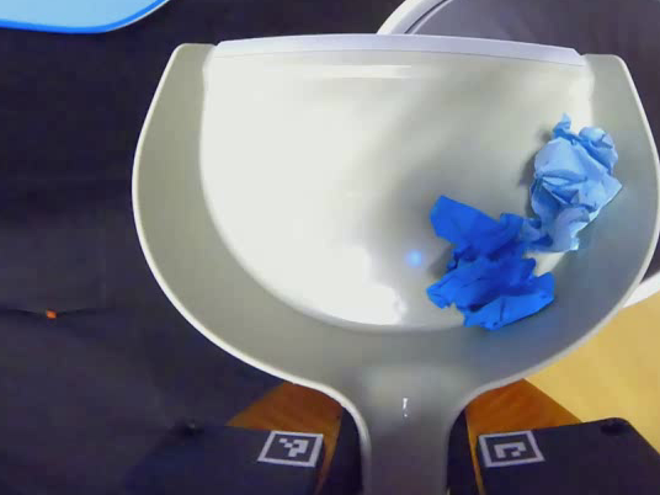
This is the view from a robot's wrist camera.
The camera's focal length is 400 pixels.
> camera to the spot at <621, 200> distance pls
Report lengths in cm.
Depth: 11.8 cm.
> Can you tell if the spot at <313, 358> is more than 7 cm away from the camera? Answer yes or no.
Yes.
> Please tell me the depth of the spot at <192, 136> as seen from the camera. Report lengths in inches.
It's roughly 6.2 in from the lens.
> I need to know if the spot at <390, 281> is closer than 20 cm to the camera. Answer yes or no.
Yes.
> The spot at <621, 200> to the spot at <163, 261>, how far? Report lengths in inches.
Straight line: 6.7 in.
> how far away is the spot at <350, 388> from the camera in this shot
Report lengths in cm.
Its depth is about 11.3 cm.
